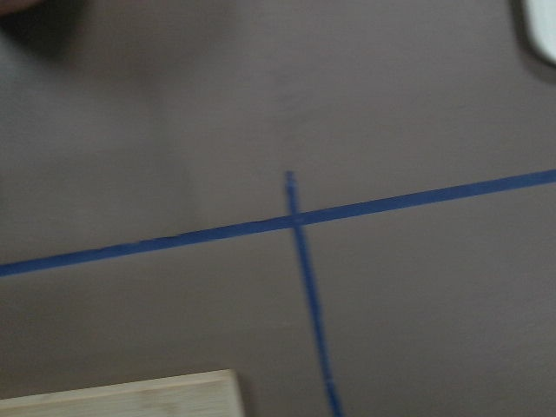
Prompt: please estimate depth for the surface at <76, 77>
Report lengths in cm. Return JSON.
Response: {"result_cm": 32.0}

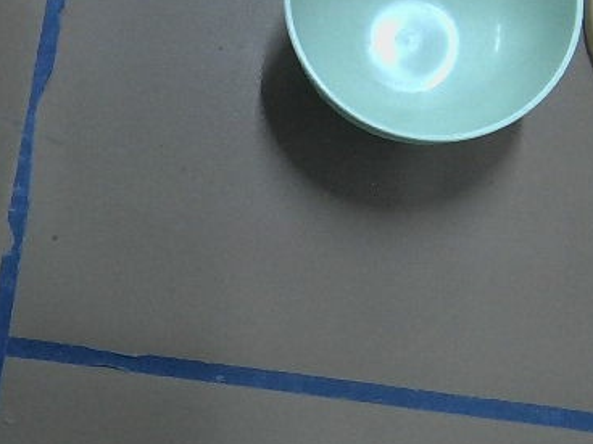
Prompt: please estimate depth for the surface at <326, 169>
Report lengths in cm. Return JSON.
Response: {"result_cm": 38.7}

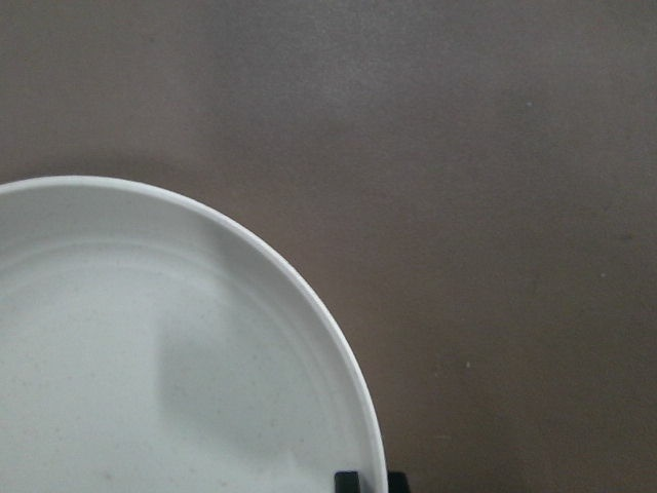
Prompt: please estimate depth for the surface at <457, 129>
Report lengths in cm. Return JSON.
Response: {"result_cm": 16.5}

